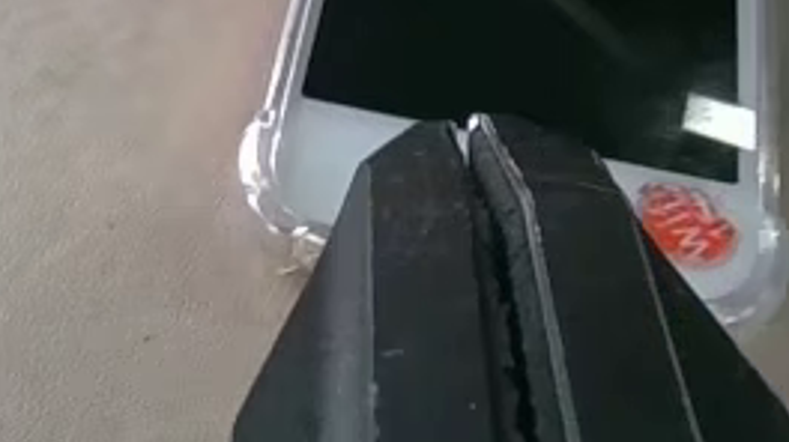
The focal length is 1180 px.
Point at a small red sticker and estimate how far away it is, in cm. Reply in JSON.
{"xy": [688, 225], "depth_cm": 12.9}
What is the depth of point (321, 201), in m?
0.129
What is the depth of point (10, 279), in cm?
12.9
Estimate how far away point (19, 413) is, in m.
0.121
